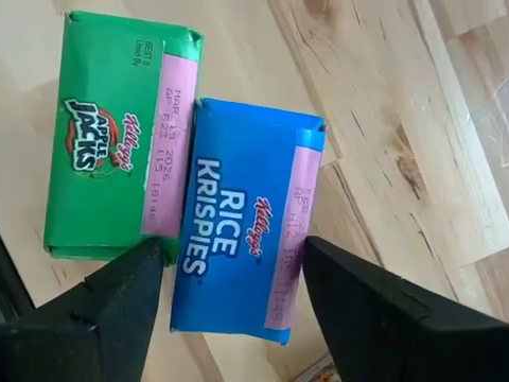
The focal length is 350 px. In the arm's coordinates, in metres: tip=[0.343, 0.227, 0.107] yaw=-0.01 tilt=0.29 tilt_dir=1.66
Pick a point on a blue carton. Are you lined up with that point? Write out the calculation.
Blue carton: pixel (245, 213)
Where the gripper would land: (237, 250)
Offset right in the picture ~ 0.002 m
Offset up in the picture ~ 0.012 m
Picture right, in the arm's axes = (cos(yaw), sin(yaw)) = (cos(-0.01), sin(-0.01)) = (1.000, -0.010)
Picture up, in the arm's axes = (-sin(yaw), cos(yaw)) = (0.010, 1.000)
Move = offset right * picture right + offset up * picture up = 0.002 * (1.000, -0.010) + 0.012 * (0.010, 1.000) = (0.002, 0.012) m
Target = tip + move = (0.343, 0.227) + (0.002, 0.012) = (0.345, 0.239) m
Length of the move = sqrt(0.002**2 + 0.012**2) = 0.012 m
Lined up (within 0.02 m)? 0.012 < 0.02, so yes
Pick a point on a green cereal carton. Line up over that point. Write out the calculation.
Green cereal carton: pixel (124, 159)
Where the gripper would land: (237, 250)
Offset right in the picture ~ -0.033 m
Offset up in the picture ~ 0.028 m
Picture right, in the arm's axes = (cos(yaw), sin(yaw)) = (cos(-0.01), sin(-0.01)) = (1.000, -0.010)
Picture up, in the arm's axes = (-sin(yaw), cos(yaw)) = (0.010, 1.000)
Move = offset right * picture right + offset up * picture up = -0.033 * (1.000, -0.010) + 0.028 * (0.010, 1.000) = (-0.033, 0.028) m
Target = tip + move = (0.343, 0.227) + (-0.033, 0.028) = (0.310, 0.255) m
Length of the move = sqrt((-0.033)**2 + 0.028**2) = 0.043 m
Lined up before the move (within 0.02 m)? 0.043 >= 0.02, so no
